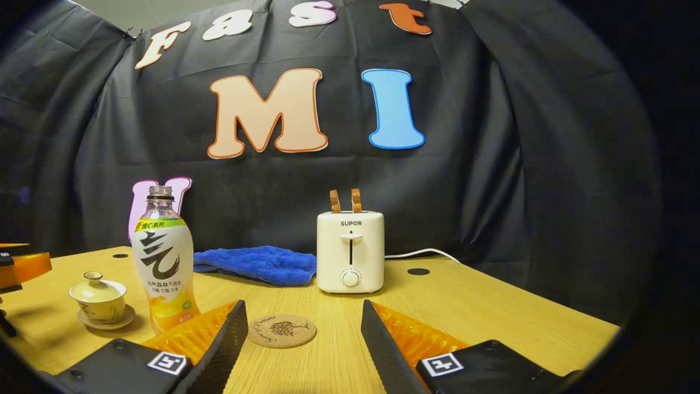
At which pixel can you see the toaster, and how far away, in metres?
(350, 249), 0.417 metres

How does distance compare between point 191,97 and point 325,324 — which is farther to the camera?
point 191,97

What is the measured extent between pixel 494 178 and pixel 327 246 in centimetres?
73.5

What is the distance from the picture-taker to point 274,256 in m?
0.540

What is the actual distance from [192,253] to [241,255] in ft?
1.161

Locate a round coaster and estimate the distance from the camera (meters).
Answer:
(283, 329), 0.267 meters

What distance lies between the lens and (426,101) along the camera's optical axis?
2.607ft

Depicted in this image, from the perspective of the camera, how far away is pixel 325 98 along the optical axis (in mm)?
742

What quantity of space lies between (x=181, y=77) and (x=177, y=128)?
0.284m

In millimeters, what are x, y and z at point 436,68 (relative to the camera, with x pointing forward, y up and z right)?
(804, 591, 383)

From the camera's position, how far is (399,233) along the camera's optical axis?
76.4 centimetres

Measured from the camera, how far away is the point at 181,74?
2.306ft

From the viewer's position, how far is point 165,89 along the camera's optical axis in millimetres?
703

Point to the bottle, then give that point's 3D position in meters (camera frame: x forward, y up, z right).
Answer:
[162, 263], at (0.165, -0.072, -0.174)

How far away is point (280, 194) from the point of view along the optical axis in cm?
74.8

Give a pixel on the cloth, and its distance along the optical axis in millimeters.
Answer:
(258, 263), 495 millimeters

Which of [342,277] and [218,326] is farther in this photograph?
[342,277]

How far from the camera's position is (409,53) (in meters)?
0.796

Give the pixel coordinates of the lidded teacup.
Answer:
(98, 298)

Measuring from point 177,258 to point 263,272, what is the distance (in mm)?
314

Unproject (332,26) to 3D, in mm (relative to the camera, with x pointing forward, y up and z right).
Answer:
(757, 813, -31)

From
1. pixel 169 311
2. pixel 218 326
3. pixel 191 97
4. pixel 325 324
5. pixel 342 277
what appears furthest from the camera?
pixel 191 97
